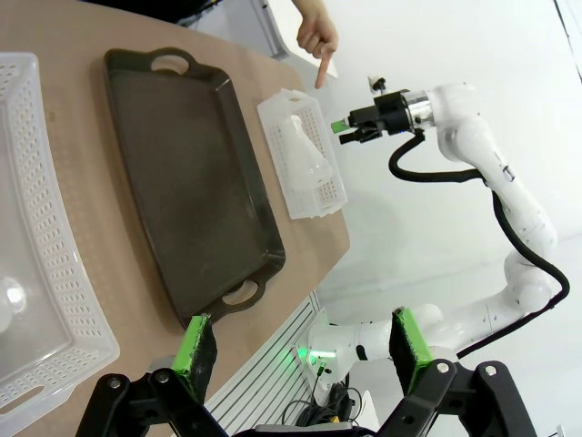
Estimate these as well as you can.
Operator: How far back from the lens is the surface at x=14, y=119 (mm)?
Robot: 230 mm
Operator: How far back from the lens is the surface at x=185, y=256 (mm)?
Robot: 439 mm
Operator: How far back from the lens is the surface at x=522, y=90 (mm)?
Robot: 1183 mm
